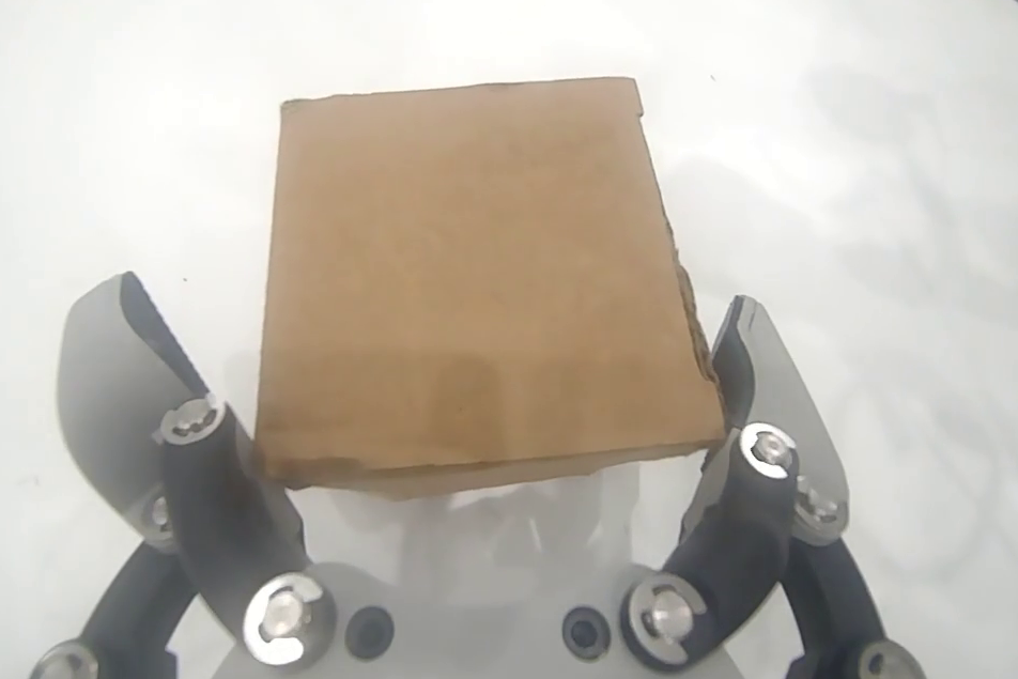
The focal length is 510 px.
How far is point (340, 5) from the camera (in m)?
0.234
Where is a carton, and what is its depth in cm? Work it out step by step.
Location: (475, 271)
Edges: (266, 303), (684, 271)
Apparent size = √((684 − 266)² + (303 − 271)²) = 419 px
Real size ≈ 8.0 cm
Distance from the camera = focal length × real size ÷ apparent size = 510 × 8.0 ÷ 419 = 9.7 cm
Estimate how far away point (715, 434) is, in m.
0.088
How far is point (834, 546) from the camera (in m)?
0.076
